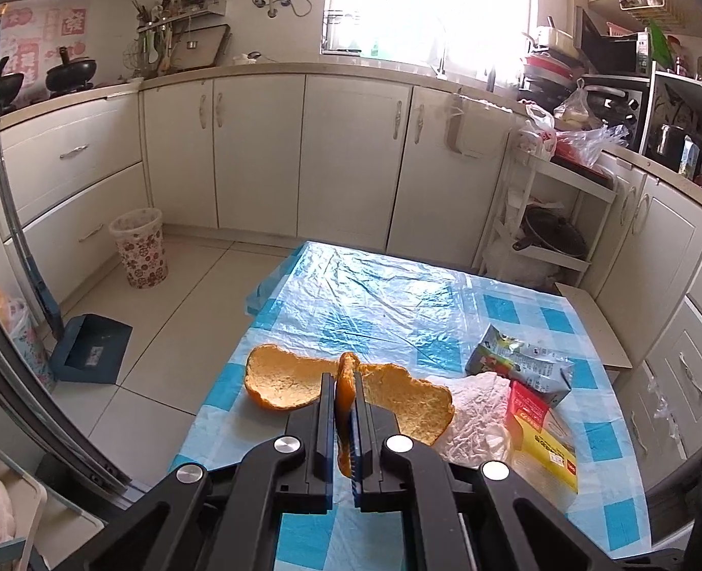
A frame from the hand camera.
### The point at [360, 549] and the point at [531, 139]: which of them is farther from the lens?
the point at [531, 139]

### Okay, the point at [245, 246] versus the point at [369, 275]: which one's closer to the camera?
the point at [369, 275]

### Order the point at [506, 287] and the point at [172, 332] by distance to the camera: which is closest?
the point at [506, 287]

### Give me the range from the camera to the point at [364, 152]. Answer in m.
about 1.050 m

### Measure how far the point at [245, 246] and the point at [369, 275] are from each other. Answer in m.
about 1.006 m

